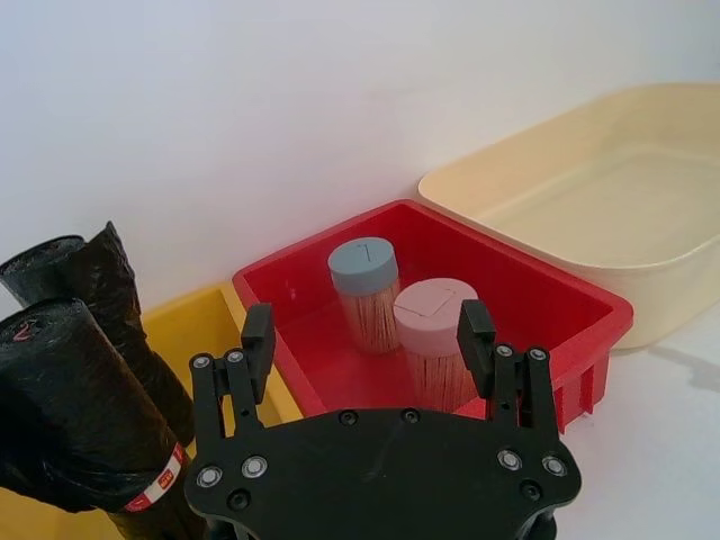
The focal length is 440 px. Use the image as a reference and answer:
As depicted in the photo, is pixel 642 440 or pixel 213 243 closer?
pixel 642 440

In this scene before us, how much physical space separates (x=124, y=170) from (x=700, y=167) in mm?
601

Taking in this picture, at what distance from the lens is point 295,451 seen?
107 millimetres

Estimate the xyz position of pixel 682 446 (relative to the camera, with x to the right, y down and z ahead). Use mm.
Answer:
(196, 106, 266)

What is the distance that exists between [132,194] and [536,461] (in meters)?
0.341

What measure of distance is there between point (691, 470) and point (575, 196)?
36.1 cm

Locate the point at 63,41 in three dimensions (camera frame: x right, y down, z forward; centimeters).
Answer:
(-19.9, -15.5, 29.5)

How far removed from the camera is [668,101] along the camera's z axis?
0.521 metres

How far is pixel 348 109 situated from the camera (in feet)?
1.357

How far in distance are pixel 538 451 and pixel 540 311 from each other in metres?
0.234

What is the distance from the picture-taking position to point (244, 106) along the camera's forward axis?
0.367 meters

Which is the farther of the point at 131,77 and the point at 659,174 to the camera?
the point at 659,174

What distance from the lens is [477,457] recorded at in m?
0.105

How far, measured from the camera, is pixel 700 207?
0.459 m

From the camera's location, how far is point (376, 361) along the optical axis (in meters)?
0.368

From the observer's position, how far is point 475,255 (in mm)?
372

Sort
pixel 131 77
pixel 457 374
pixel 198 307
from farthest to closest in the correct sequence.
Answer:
pixel 198 307 → pixel 131 77 → pixel 457 374

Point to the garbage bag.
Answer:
(71,417)
